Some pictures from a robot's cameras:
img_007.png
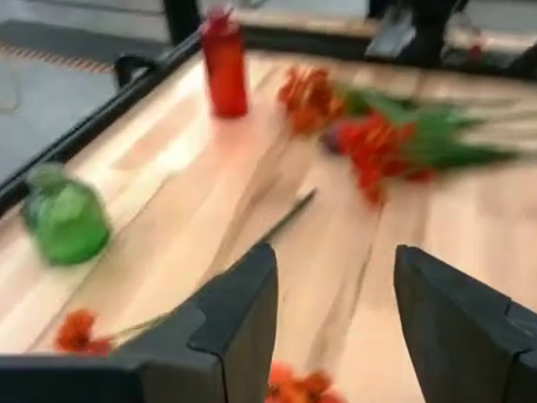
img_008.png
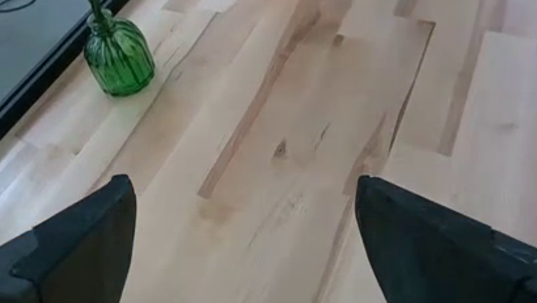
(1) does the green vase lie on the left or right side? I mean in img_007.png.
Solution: left
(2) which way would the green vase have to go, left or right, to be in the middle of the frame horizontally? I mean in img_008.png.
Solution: right
